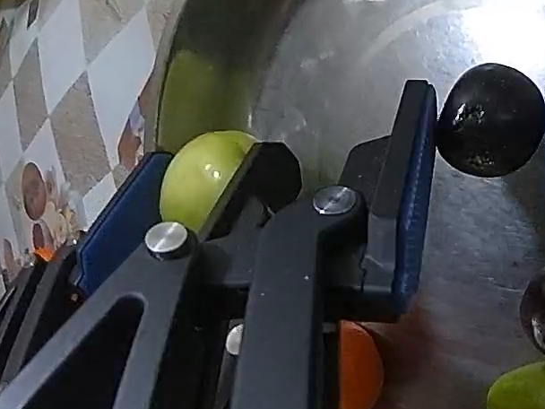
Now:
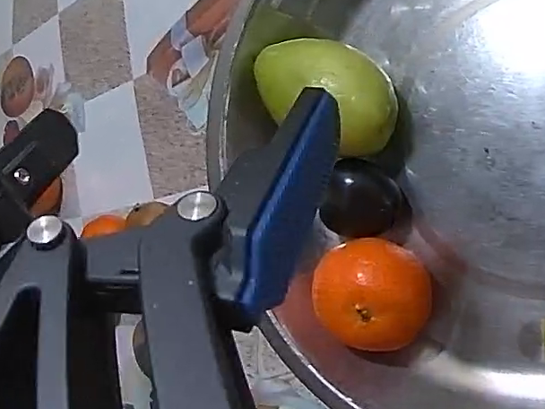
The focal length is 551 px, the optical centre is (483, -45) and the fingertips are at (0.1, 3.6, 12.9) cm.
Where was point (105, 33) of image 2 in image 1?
[84, 130]
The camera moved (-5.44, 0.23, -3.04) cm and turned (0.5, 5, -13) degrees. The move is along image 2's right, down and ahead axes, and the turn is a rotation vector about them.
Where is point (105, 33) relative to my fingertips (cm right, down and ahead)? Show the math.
Same point in image 1: (84, 130)
Lens distortion: too large to triangulate
Estimated depth: about 24.9 cm
Right of the camera: about -20.8 cm
Down from the camera: about 4.3 cm
Offset = (right, down, depth) - fingertips = (-20.8, 4.3, 24.9) - (0.1, 3.6, 12.9) = (-20.9, 0.7, 12.0) cm
Is that point where the fingertips would close? no
